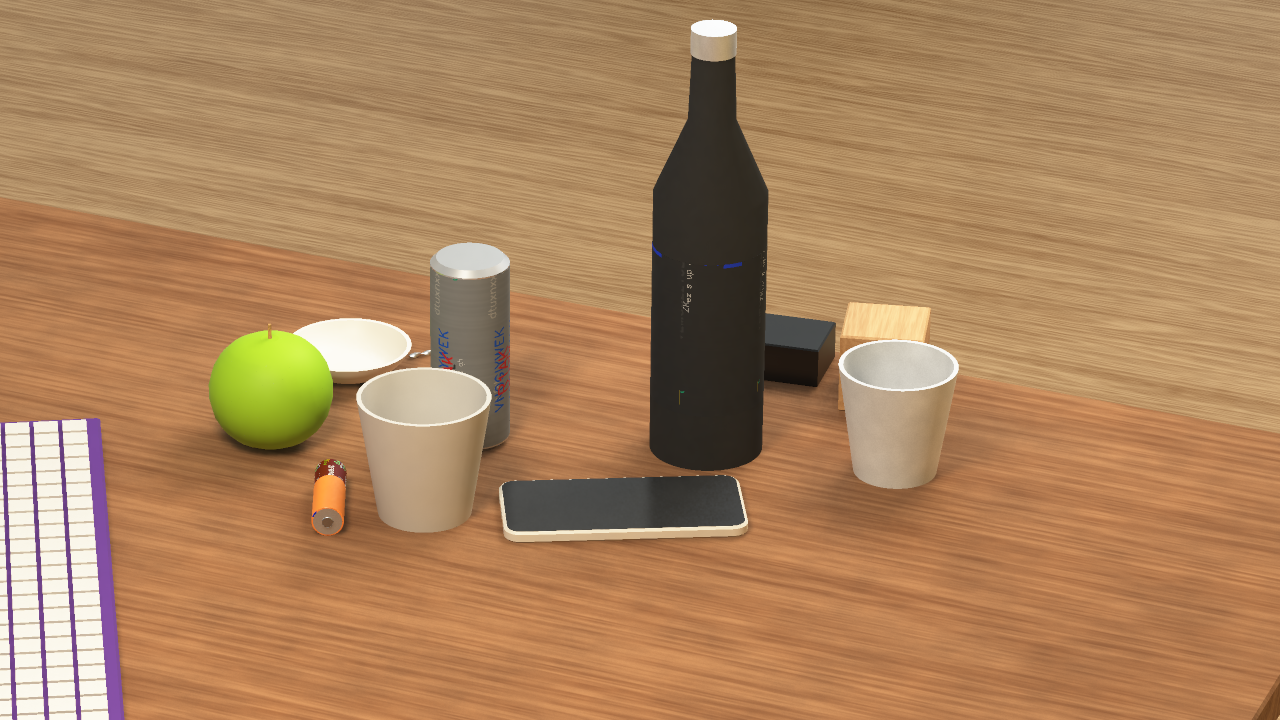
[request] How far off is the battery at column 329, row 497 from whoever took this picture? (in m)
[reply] 3.25
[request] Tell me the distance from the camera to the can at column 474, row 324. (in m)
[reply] 3.31
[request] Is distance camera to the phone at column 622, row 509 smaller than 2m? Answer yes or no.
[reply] No
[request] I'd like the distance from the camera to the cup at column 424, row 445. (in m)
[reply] 3.21
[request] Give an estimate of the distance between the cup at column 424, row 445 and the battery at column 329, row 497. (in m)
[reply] 0.08
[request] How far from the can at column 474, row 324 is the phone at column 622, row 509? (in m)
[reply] 0.16
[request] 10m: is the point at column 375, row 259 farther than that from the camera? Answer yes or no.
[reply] No
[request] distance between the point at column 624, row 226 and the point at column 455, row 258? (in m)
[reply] 2.17
